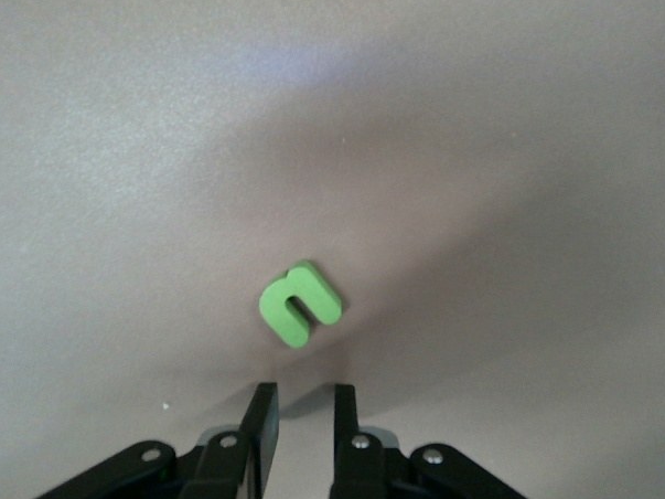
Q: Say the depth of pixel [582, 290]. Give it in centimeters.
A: 15.4 cm
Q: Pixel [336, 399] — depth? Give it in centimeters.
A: 14.2 cm
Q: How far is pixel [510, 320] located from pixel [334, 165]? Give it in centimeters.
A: 8.6 cm
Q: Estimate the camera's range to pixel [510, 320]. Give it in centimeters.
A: 15.6 cm
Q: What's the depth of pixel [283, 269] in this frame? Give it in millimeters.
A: 150 mm
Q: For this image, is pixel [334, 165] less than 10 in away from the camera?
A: yes
